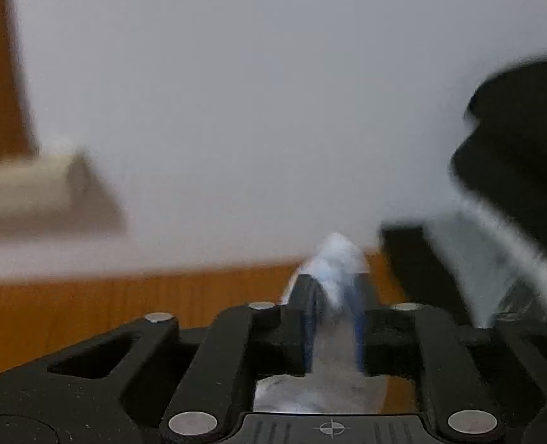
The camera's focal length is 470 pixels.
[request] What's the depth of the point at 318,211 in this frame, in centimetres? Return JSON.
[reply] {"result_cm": 38.8}
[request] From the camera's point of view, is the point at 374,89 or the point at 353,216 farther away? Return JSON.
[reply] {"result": "point at 353,216"}
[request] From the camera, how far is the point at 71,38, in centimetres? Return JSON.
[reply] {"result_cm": 30.0}
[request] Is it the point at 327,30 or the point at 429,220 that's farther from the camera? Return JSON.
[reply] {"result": "point at 429,220"}
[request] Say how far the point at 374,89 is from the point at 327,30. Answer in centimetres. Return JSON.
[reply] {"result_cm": 5.8}
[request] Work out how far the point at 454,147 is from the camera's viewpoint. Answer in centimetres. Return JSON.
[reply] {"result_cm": 37.0}
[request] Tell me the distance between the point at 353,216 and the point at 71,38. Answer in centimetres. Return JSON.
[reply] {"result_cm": 26.1}
